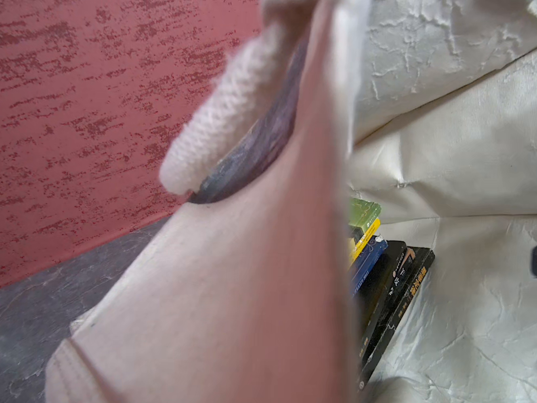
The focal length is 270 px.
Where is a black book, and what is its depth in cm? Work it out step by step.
Pixel: (393, 314)
Edge pixels: (359, 389), (426, 247)
Span in the image = sqrt((426 - 359)^2 + (389 - 247)^2) = 157 px
Actual span ≈ 16.0 cm
Depth = focal length * actual span / span in the image = 270 * 16.0 / 157 = 27.5 cm
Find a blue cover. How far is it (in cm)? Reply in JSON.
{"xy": [374, 248], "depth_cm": 28.7}
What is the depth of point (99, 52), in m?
0.371
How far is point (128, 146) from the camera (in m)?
0.451
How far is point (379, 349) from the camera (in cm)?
26.0
